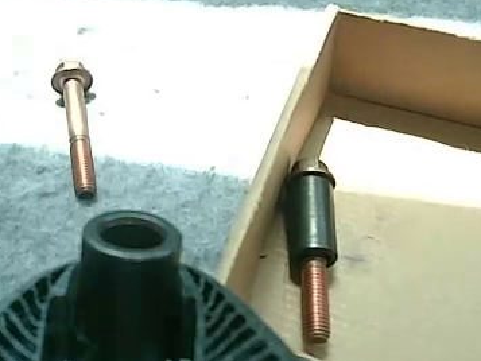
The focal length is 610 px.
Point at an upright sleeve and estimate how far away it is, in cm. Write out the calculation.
Location: (132, 326)
Opposite edges: (72, 312), (182, 312)
Apparent span = 182 - 72 = 110 px
True span: about 2.0 cm
Depth = focal length * true span / apparent span = 610 * 2.0 / 110 = 11.1 cm
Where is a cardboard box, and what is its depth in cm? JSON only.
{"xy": [438, 77], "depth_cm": 26.5}
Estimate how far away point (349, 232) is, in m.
0.247
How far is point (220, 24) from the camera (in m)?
0.335
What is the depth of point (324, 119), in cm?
28.5
